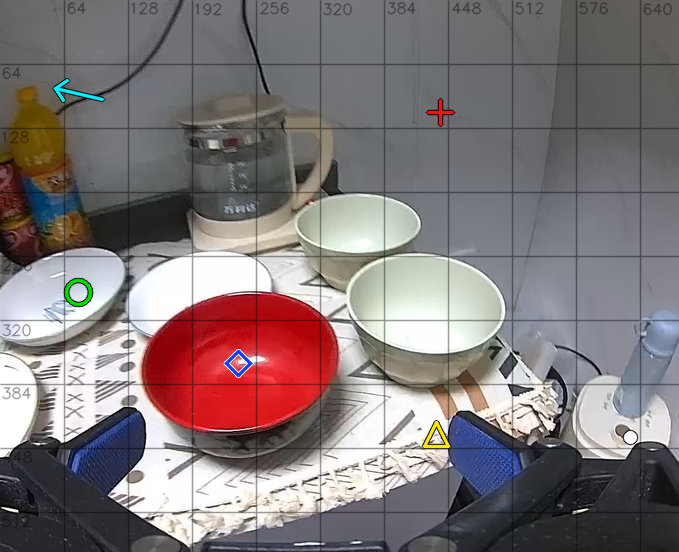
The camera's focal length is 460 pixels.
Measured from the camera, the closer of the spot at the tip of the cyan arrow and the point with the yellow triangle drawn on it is the point with the yellow triangle drawn on it.
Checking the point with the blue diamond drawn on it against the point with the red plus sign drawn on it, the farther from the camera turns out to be the point with the red plus sign drawn on it.
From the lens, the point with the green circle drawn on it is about 56.3 centimetres away.
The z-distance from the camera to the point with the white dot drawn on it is 63.6 centimetres.
